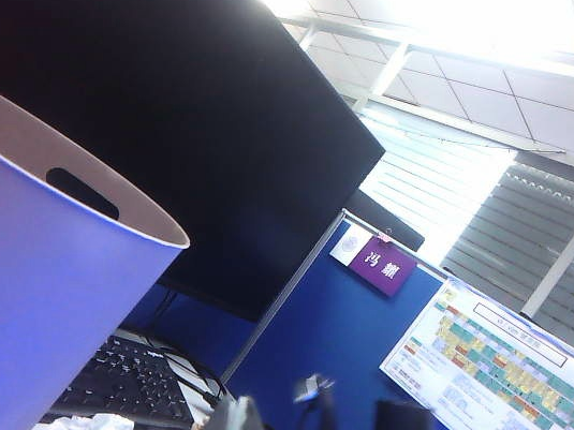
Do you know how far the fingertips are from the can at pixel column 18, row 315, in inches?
7

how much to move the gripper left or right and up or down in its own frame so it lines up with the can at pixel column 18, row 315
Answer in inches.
4 left, 3 down

